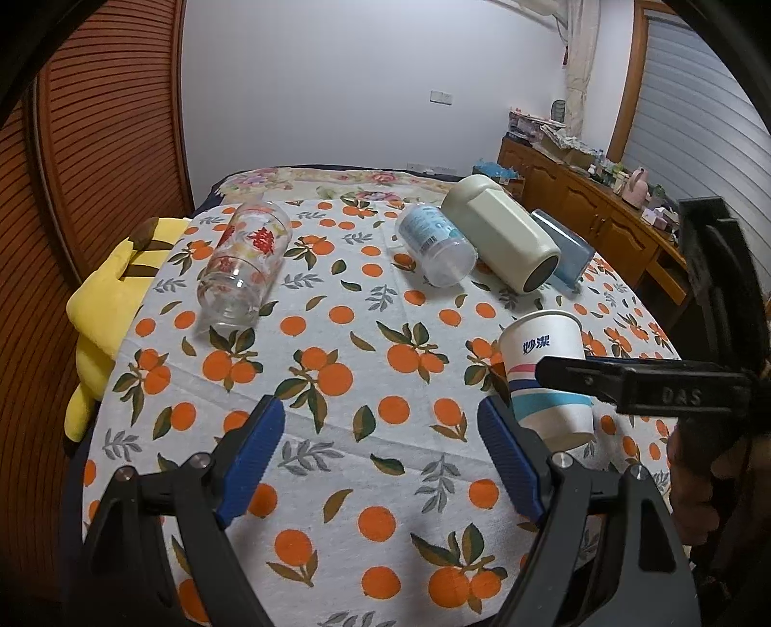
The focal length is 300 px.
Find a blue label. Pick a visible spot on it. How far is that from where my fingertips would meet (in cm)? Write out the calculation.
Where the fingertips would meet: pixel (382, 398), depth ≈ 13.1 cm
Blue label: pixel (434, 241), depth ≈ 26.0 cm
Ahead = object depth − fingertip depth = 26.0 − 13.1 = 12.9 cm
Right of the fingertips ≈ 4.7 cm
Down from the fingertips ≈ -10.7 cm
Total distance = √(ahead² + right² + down²) = √(12.9² + 4.7² + (-10.7)²) = 17.4 cm
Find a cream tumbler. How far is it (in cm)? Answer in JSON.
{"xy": [501, 237], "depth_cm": 27.6}
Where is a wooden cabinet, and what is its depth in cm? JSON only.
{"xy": [603, 217], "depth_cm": 120.4}
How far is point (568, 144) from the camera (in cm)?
131.0
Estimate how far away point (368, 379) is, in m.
0.203
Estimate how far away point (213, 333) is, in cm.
20.9
